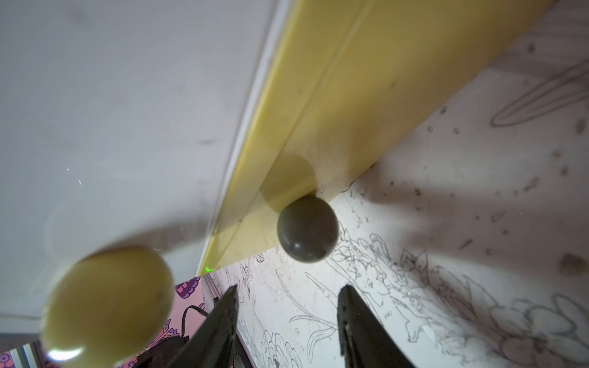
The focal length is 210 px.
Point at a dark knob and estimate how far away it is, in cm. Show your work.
Location: (307, 220)
Endpoints: (294, 201), (322, 258)
Size in pixels = √((322 − 294)² + (258 − 201)²) = 64 px
Real size ≈ 2.7 cm
Distance = focal length × real size / size in pixels = 210 × 2.7 / 64 = 8.9 cm
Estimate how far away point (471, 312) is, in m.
0.080
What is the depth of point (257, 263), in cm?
25.6
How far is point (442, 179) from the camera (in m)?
0.081
